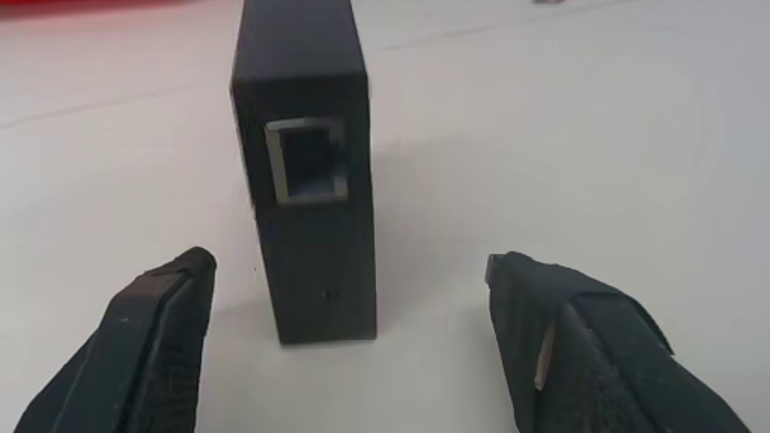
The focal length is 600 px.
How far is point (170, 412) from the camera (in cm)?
7.4
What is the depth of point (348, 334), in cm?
11.1
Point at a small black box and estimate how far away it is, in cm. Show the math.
Location: (298, 90)
Edge pixels: (246, 161), (369, 154)
Size in the image = √((369 - 246)² + (161 - 154)²) = 123 px
Actual size ≈ 1.8 cm
Depth = focal length · actual size / size in the image = 600 · 1.8 / 123 = 8.8 cm
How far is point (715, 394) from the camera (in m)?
0.063
